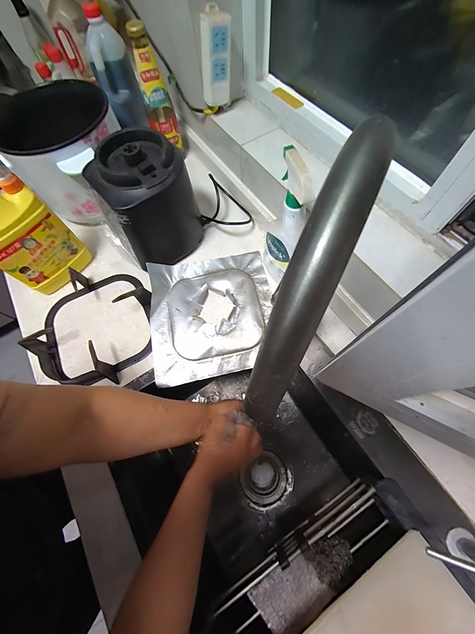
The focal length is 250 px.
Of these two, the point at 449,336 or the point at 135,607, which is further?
the point at 135,607

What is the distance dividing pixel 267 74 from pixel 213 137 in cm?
19.0

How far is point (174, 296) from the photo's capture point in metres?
0.54

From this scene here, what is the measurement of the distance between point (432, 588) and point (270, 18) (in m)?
0.97

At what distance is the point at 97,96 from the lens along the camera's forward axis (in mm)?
665

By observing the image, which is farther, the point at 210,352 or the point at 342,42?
the point at 342,42

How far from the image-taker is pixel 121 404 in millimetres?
334

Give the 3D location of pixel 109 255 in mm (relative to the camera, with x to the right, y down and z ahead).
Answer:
(-312, -149, 603)

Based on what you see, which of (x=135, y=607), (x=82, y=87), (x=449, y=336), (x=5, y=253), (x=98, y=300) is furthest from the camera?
(x=82, y=87)

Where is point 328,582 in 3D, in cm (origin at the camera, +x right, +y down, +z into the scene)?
(15.1, 44.0, 41.1)

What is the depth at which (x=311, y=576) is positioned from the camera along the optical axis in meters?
0.41

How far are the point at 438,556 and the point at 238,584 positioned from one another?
0.31 m

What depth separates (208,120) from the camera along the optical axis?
1.999ft

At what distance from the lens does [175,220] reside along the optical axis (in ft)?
1.63

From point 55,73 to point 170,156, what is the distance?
0.72 metres

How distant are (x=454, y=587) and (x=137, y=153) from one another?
80.8 cm

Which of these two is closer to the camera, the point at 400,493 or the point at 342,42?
the point at 400,493

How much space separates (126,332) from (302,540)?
1.610 ft

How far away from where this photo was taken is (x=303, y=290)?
10.1cm

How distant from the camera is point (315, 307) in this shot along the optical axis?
0.10 metres

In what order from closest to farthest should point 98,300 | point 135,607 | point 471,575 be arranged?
point 135,607
point 471,575
point 98,300

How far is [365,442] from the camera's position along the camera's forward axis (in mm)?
426

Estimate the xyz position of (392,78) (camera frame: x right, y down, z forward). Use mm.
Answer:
(221, -339, 353)
